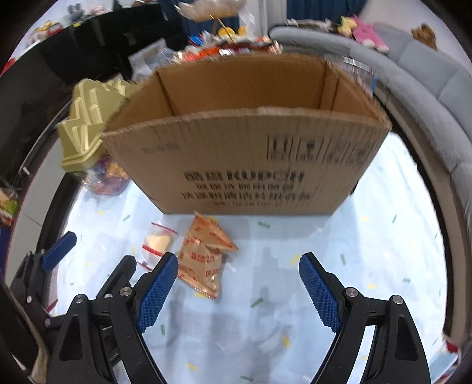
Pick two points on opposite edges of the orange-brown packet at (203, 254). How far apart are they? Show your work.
Actual span ≈ 4.6 cm
Edge pixels: (181, 245), (221, 262)
Apparent span = √((221 − 181)² + (262 − 245)²) = 43 px
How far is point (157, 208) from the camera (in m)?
0.247
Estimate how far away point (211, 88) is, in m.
0.210
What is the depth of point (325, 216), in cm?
21.8
